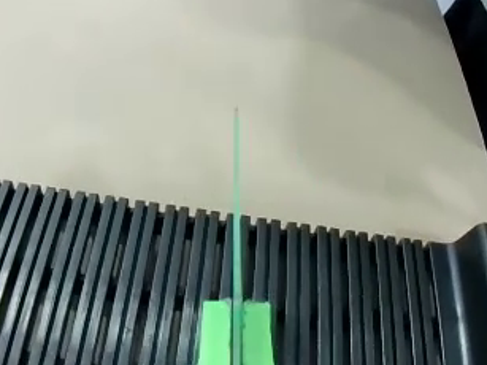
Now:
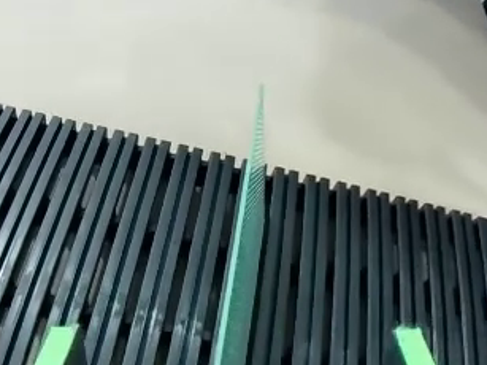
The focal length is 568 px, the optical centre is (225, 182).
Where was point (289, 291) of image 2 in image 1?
hidden
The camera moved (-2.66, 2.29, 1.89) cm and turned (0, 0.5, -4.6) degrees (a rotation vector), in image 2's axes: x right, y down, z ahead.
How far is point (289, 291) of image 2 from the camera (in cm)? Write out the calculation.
Same point in image 1: hidden, so can't triangulate
Depth by eye ≈ 23.7 cm
